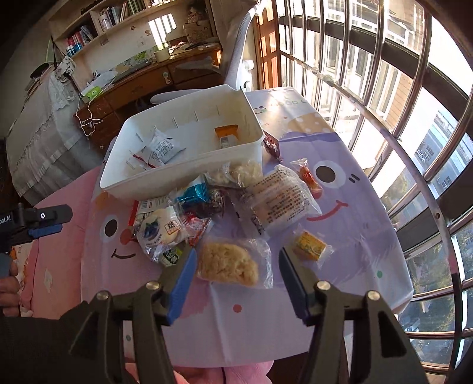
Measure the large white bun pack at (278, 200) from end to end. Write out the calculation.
Physical span ~ 8.2 cm
Edge pixels: (263, 176), (292, 223)
Span in the image = sqrt((292 - 263)**2 + (223 - 176)**2) = 55 px
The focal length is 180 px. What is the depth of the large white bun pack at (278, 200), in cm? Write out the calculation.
Distance = focal length * physical span / span in the image = 180 * 8.2 / 55 = 26.8 cm
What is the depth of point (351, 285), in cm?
21.1
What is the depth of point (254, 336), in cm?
20.2
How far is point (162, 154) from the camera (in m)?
0.36
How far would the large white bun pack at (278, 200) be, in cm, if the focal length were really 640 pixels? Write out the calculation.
Distance = focal length * physical span / span in the image = 640 * 8.2 / 55 = 95.4 cm
